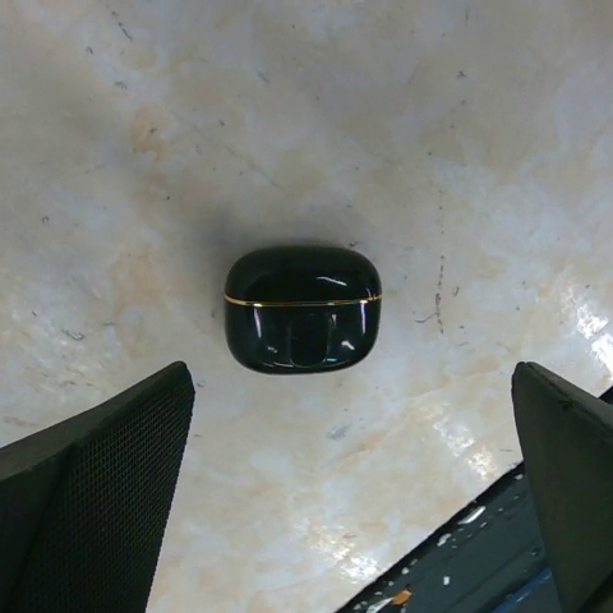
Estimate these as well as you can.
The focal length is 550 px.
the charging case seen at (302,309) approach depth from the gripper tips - 3 centimetres.
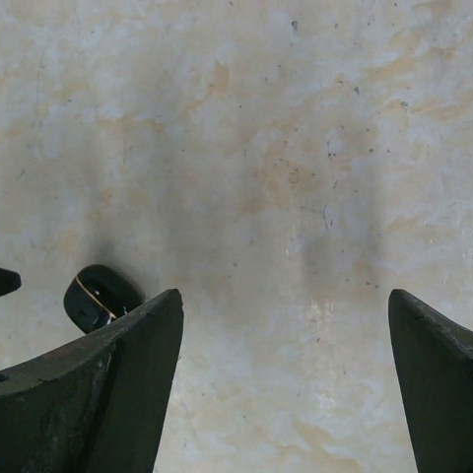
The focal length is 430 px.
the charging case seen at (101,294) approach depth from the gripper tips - 7 centimetres.
